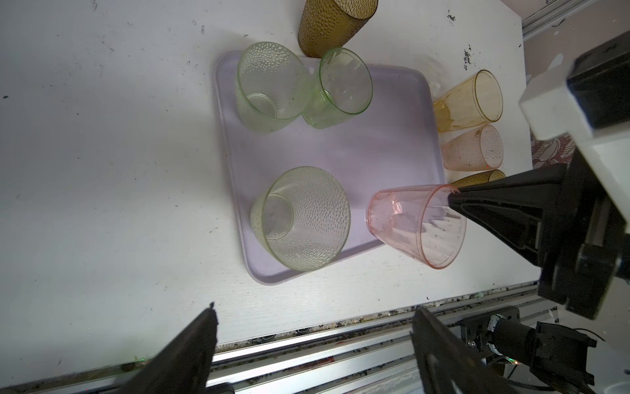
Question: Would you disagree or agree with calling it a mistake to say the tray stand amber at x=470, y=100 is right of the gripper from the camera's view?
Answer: Disagree.

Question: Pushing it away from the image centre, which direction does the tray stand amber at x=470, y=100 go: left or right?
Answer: Right.

